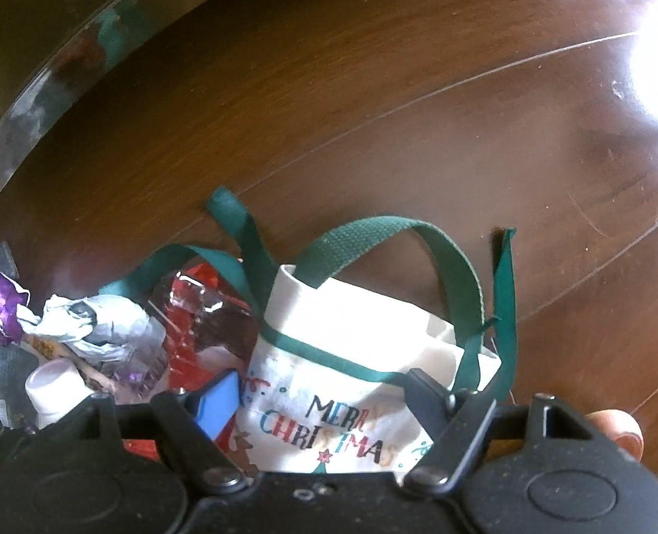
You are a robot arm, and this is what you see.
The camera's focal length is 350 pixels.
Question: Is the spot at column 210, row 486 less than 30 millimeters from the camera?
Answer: no

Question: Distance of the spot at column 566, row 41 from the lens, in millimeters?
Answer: ~159 millimeters

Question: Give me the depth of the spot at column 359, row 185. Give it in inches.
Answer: ~7.1 inches

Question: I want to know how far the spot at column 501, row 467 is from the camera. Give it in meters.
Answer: ~0.052 meters

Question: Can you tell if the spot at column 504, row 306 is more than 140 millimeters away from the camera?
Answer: yes

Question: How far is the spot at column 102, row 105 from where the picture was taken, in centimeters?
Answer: ~17.8 centimeters

